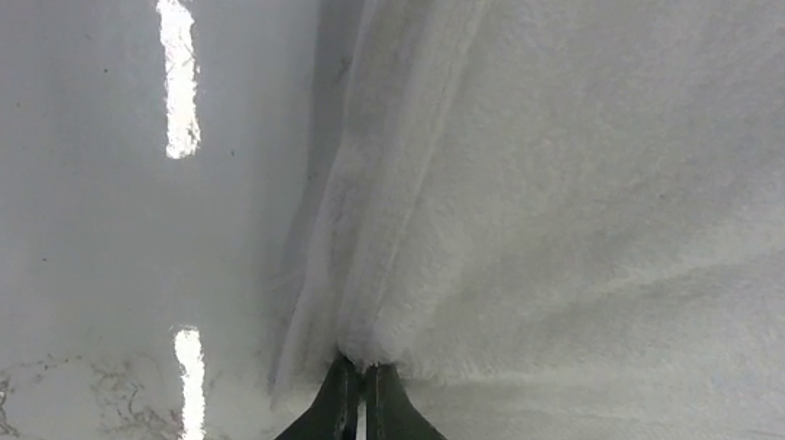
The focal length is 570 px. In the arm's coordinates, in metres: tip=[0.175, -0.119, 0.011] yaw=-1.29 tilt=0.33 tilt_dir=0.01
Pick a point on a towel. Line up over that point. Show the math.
Towel: pixel (569, 226)
Spot straight below the gripper: (361, 367)
Offset right in the image ≈ 0.048 m
Offset up in the image ≈ 0.040 m
Image right, in the arm's axes = (cos(yaw), sin(yaw)) = (cos(-1.29), sin(-1.29)) = (0.277, -0.961)
Image up, in the arm's axes = (-sin(yaw), cos(yaw)) = (0.961, 0.277)
Move = offset right × image right + offset up × image up = 0.048 × (0.277, -0.961) + 0.040 × (0.961, 0.277) = (0.052, -0.035) m
New position = tip + move = (0.175, -0.119) + (0.052, -0.035) = (0.227, -0.154) m
Distance to move = √(0.052² + (-0.035)²) = 0.063 m
Lined up already (within 0.02 m)? 0.063 ≥ 0.02, so no
